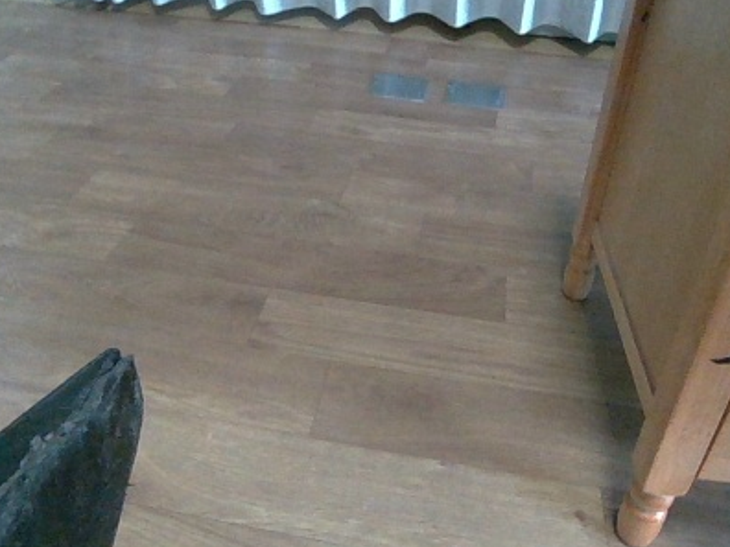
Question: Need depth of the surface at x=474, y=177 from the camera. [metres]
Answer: 1.248 m

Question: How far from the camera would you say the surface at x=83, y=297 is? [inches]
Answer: 37.2 in

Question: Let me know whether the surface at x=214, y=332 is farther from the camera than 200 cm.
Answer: Nope

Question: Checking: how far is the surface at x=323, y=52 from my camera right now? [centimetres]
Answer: 169.6 cm

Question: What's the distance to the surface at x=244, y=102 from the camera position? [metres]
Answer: 1.448 m

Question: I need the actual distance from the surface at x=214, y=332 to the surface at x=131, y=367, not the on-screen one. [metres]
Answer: 0.825 m

